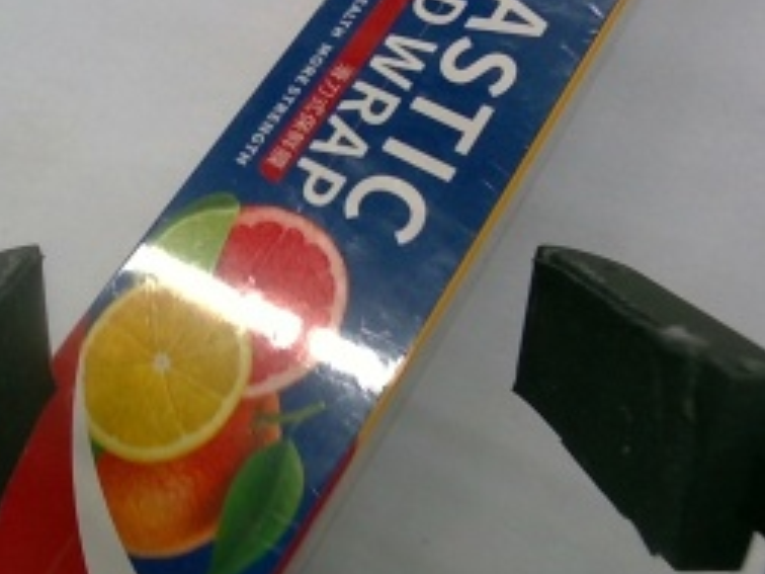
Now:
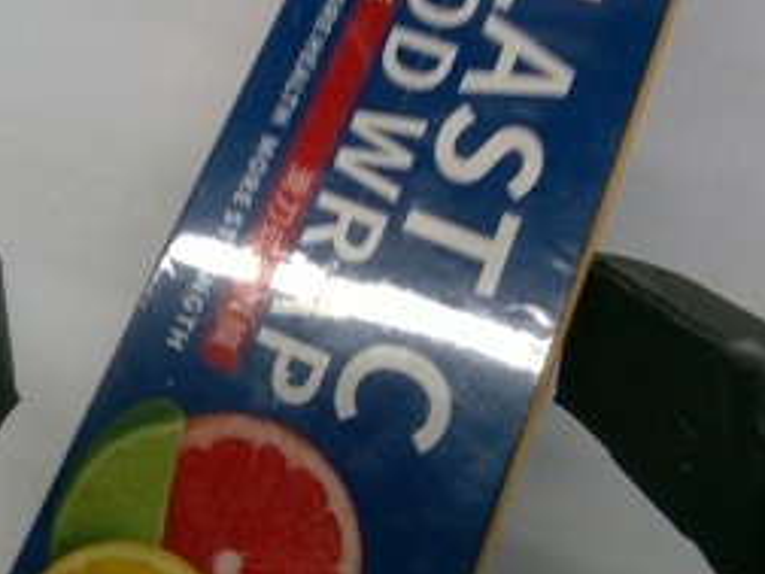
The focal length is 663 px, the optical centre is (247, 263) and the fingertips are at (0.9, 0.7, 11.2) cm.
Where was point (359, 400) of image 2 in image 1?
[361, 207]
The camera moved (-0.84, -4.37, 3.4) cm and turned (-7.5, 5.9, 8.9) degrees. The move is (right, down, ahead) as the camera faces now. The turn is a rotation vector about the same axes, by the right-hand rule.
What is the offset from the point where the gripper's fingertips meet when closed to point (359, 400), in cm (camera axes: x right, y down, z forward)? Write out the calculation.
Match in image 1: (361, 207)
Lens distortion: small
With the camera's turn undone = (361, 207) rotated by (7.5, -5.9, -8.9) degrees = (277, 108)
Parallax in y = 108 - 400 = -292 px
Pixels from centre = 108 - 263 = -155 px
Depth = (focal length * move down - pixels from centre * move ahead) / parallax = (663 * (-4.37) - (-155) * 3.4) / (-292) = (-2897.31 - (-527)) / (-292) = -2370.31 / (-292) = 8.1 cm
Right of the camera = (x - centre x) * depth / focal length = (359 - 247) * 8.1 / 663 = 1.4 cm
Down from the camera = (y - centre y) * depth / focal length = (400 - 263) * 8.1 / 663 = 1.7 cm
From the fingertips = (right, down, depth) - fingertips = (1.4, 1.7, 8.1) - (0.9, 0.7, 11.2) = (0.5, 1.0, -3.1) cm
Would closing now pinch that exact spot? maybe
